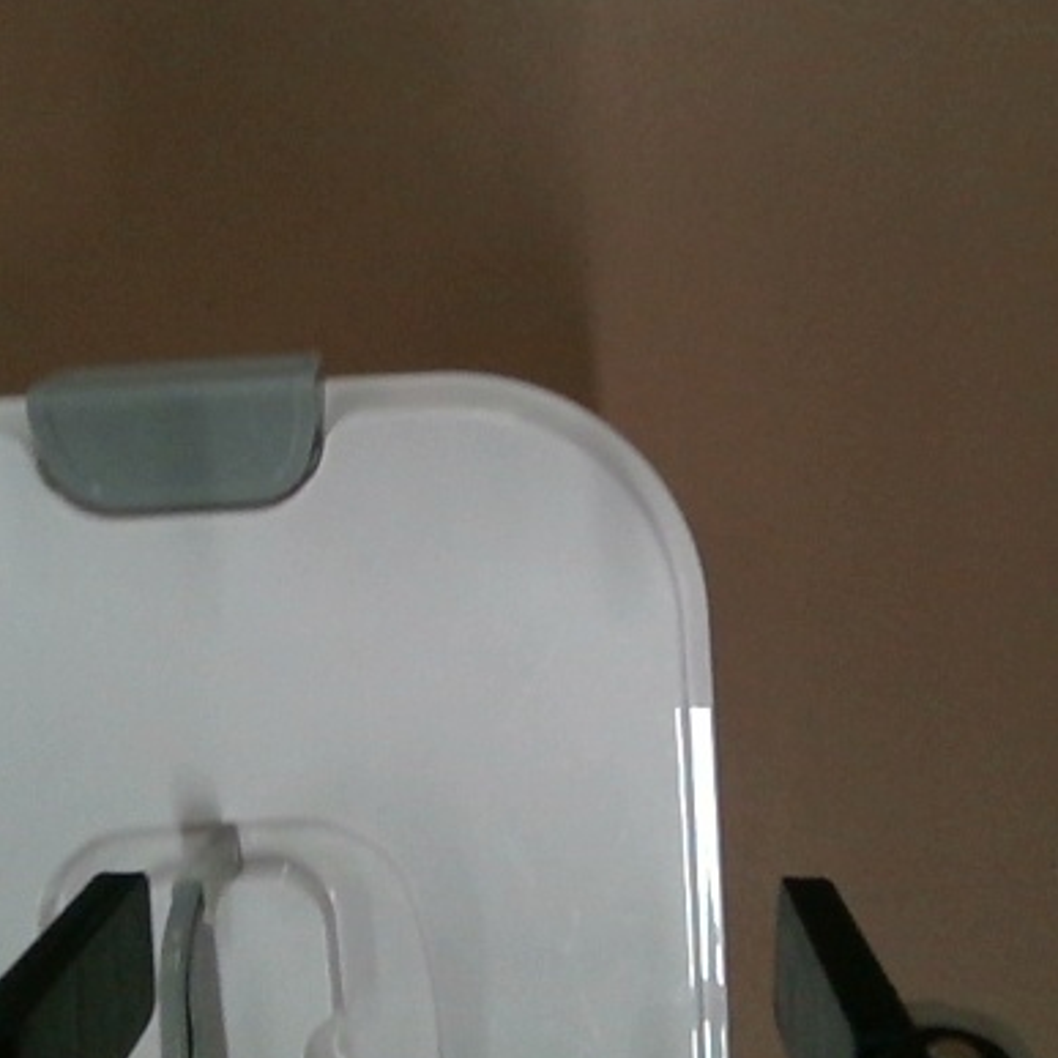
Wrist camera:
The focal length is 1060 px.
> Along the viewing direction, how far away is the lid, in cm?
The lid sits about 24.4 cm away.
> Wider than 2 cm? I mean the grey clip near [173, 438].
yes
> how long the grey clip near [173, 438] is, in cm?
Probably 6.2 cm.
